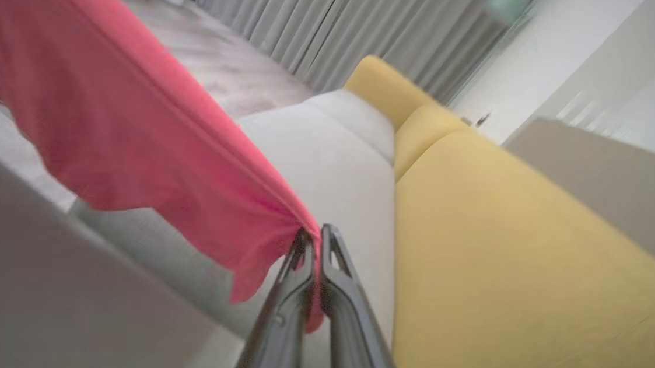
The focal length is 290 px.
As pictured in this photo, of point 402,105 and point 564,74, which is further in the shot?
point 402,105

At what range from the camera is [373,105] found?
2553 mm

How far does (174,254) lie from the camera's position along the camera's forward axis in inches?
11.69

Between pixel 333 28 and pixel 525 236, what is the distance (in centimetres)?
326.3

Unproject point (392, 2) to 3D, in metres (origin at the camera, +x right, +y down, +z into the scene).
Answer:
(0.645, -1.806, 3.034)

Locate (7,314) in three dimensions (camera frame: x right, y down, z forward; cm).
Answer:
(-23.5, 9.4, 18.1)

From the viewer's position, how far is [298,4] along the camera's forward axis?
318.7 cm

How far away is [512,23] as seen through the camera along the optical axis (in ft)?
8.262

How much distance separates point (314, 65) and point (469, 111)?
5.924 ft

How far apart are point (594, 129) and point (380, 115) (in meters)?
1.285

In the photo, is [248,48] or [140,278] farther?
[248,48]

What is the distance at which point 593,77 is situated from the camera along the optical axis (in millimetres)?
1284

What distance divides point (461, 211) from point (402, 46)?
2941 millimetres

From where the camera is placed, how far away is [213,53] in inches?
89.66

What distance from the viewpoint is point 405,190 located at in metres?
1.151

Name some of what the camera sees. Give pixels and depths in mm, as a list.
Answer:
- grey sofa seat [336, 165]: 843 mm

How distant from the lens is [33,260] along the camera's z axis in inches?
8.72
